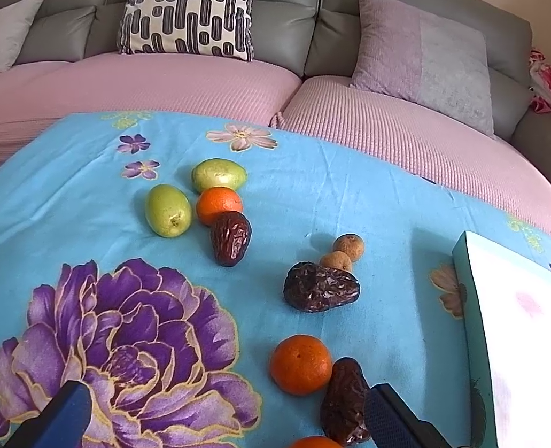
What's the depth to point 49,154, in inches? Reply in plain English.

The estimated depth of point 49,154 from the camera is 13.0 inches.

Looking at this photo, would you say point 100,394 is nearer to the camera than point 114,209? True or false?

True.

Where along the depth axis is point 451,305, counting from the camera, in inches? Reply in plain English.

The depth of point 451,305 is 10.2 inches.

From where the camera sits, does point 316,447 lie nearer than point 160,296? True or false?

True.

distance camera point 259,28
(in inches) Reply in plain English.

The range from the camera to point 259,28 is 34.2 inches.

